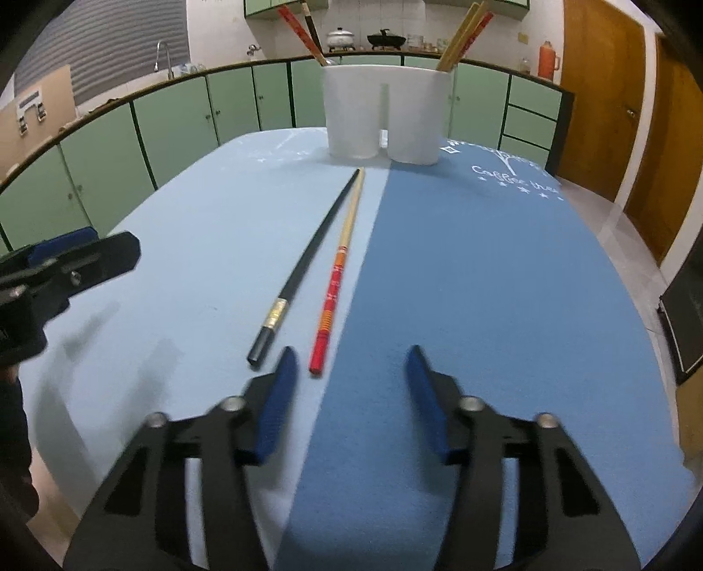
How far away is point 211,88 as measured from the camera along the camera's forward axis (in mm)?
1095

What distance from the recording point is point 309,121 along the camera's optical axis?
6.332 feet

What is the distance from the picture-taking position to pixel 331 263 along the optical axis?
173 millimetres

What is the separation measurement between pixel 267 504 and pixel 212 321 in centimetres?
10.4

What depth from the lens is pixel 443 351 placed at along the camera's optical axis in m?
0.127

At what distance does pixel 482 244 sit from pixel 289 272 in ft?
0.464

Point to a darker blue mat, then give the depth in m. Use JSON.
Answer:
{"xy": [483, 281], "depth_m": 0.159}

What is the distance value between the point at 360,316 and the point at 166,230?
0.695 ft

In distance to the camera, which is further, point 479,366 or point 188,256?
point 188,256

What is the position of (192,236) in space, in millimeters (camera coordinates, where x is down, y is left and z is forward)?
(-45, 141, 204)

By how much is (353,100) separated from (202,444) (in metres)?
0.326

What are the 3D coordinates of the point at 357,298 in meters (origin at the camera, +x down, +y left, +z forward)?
(0.006, -0.003, 0.152)

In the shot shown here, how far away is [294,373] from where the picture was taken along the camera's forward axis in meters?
0.114

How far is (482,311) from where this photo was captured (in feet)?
0.470

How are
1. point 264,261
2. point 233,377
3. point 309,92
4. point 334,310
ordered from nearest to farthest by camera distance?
point 233,377 → point 334,310 → point 264,261 → point 309,92

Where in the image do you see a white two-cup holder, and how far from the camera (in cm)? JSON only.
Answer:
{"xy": [387, 114], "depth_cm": 26.8}

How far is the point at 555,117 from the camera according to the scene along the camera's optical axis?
43.66 inches

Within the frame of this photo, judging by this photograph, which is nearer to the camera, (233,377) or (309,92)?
(233,377)

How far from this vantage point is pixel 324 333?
13.1 cm
